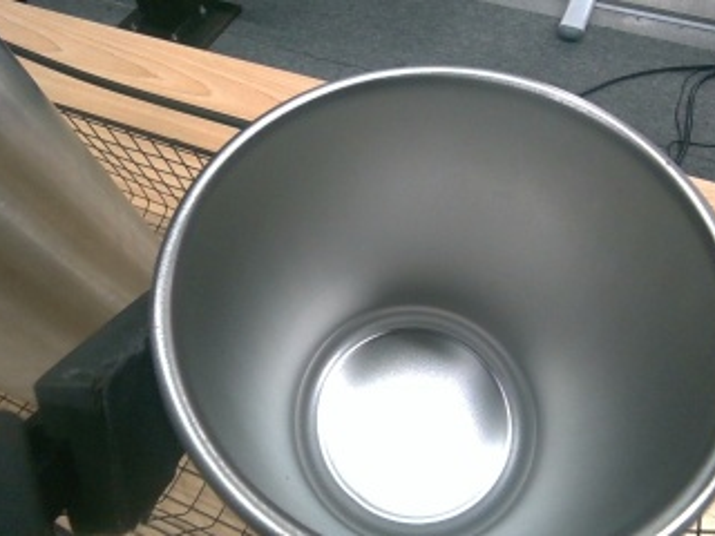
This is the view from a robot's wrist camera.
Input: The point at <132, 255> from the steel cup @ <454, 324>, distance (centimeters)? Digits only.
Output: 13.2
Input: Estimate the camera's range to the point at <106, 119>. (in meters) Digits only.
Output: 0.325
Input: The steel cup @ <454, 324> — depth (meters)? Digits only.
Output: 0.115
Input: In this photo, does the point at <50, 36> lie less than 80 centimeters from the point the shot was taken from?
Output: Yes.
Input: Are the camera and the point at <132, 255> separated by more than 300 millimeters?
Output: No.
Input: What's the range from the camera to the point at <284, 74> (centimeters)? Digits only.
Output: 36.3
